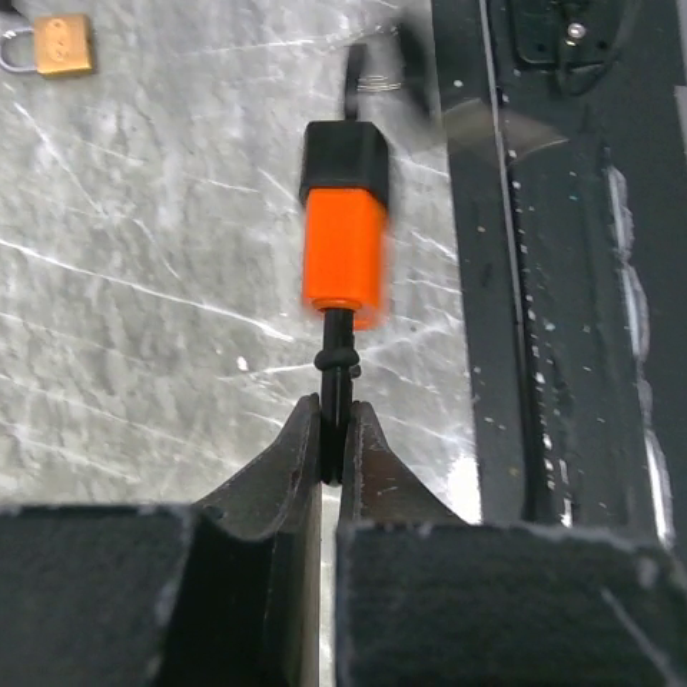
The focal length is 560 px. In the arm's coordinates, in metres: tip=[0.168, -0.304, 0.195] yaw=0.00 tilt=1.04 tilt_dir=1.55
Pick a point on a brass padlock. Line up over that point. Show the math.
Brass padlock: at (62, 42)
Going straight down, the gripper lands at: (346, 425)
Error right in the image ≈ -0.177 m
Error up in the image ≈ 0.227 m
Image right, in the arm's axes = (cos(yaw), sin(yaw)) = (cos(0.00), sin(0.00)) = (1.000, 0.000)
Image up, in the arm's axes = (-sin(yaw), cos(yaw)) = (0.000, 1.000)
Move = error right × image right + error up × image up = -0.177 × (1.000, 0.000) + 0.227 × (0.000, 1.000) = (-0.177, 0.227) m
Goal = tip + move = (0.168, -0.304) + (-0.177, 0.227) = (-0.009, -0.077) m
Distance to move = √((-0.177)² + 0.227²) = 0.288 m
Lined up before moving (within 0.02 m)? 0.288 ≥ 0.02, so no
